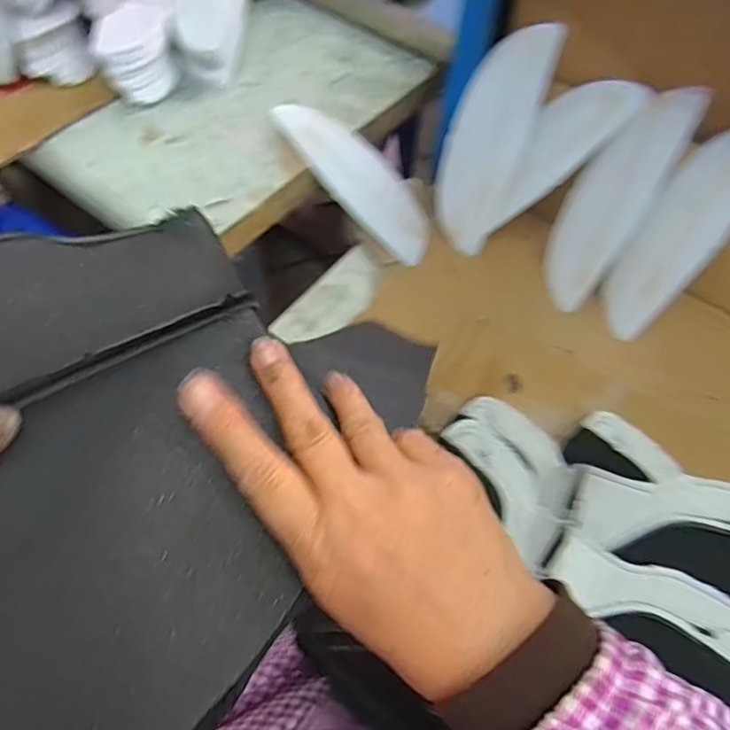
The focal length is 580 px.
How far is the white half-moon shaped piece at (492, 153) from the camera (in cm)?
58.1
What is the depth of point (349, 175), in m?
0.610
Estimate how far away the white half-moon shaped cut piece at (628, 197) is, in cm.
56.3
